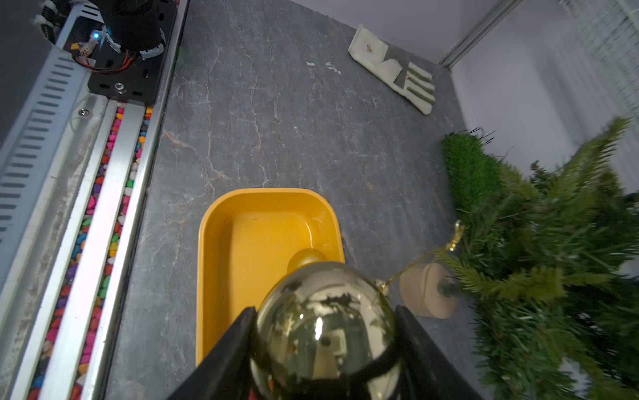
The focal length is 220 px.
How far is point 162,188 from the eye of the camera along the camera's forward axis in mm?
293

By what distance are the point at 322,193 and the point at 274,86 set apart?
0.210 meters

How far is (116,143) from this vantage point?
11.46 inches

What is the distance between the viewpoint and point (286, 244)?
0.330m

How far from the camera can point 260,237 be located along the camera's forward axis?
0.318 metres

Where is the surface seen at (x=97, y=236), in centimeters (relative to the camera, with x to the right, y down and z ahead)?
(-25.5, 4.5, 25.5)

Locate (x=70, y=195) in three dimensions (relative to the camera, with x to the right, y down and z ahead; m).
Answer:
(-0.287, 0.001, 0.256)

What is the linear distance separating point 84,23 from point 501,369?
2.021ft

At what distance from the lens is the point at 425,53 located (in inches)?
27.02

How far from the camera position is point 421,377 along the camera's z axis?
6.0cm

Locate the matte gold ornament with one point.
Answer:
(305, 256)

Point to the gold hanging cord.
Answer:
[413, 265]

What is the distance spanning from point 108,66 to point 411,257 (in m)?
0.549

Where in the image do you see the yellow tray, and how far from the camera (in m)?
(221,263), 0.289 m

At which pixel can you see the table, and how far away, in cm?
(276, 138), 38.6 cm

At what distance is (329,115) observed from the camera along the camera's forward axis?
45.1cm

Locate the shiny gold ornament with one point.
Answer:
(324, 339)

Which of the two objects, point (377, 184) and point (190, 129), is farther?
point (377, 184)

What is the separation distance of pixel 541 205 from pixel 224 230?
0.327 m

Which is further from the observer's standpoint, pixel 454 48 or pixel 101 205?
pixel 454 48

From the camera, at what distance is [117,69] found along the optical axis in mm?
307

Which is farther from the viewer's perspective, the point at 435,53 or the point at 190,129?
the point at 435,53
